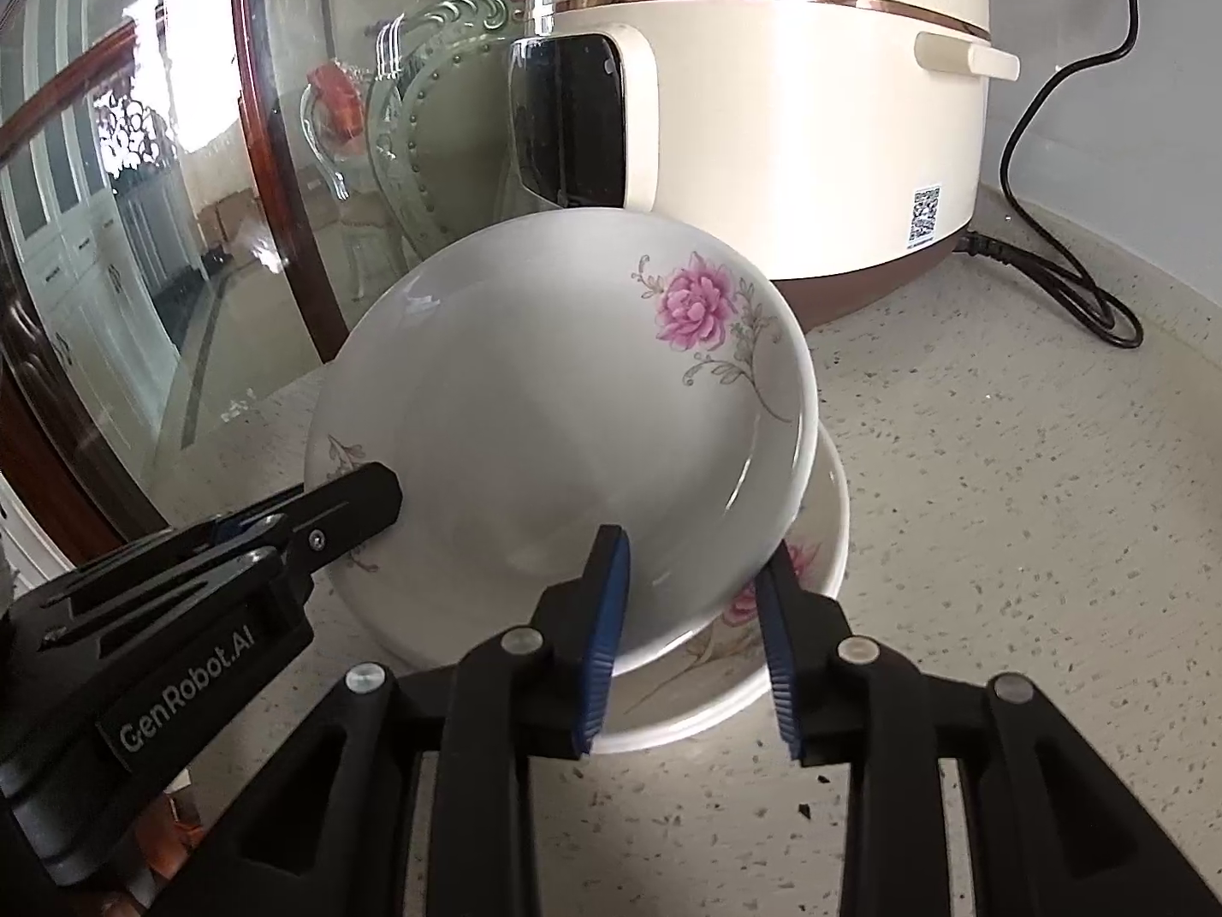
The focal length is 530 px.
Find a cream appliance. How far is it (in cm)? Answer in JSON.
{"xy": [768, 64], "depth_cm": 15.3}
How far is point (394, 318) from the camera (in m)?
0.158
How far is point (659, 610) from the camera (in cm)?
11.5
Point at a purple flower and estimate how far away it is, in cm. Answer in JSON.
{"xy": [696, 307], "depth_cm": 16.2}
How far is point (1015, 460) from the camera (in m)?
0.192
